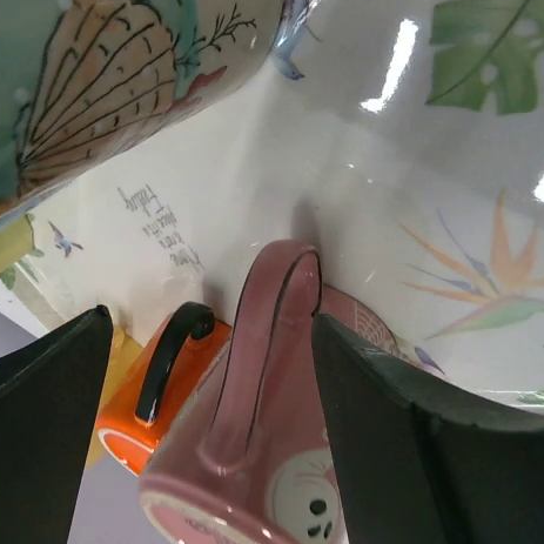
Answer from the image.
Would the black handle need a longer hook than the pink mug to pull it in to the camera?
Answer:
yes
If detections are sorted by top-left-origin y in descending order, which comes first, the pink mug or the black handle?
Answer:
the pink mug
